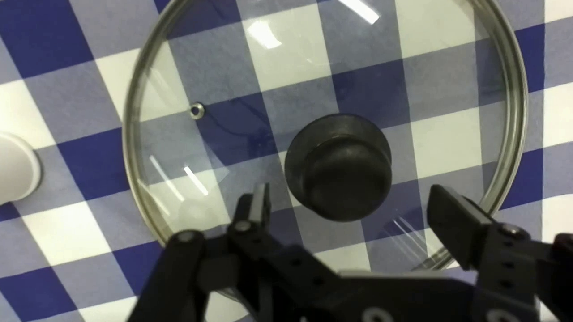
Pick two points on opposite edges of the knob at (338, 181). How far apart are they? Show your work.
Actual size ~ 5.7 cm
Edges: (338, 113), (338, 221)
Size in the image = 221 - 113 = 108 px
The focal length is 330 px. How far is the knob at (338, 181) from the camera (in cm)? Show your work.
Depth = focal length * actual size / size in the image = 330 * 5.7 / 108 = 17.4 cm
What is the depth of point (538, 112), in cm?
21.5
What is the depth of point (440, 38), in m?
0.195
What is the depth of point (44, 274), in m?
0.238
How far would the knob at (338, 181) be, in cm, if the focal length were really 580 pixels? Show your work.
Depth = focal length * actual size / size in the image = 580 * 5.7 / 108 = 30.6 cm
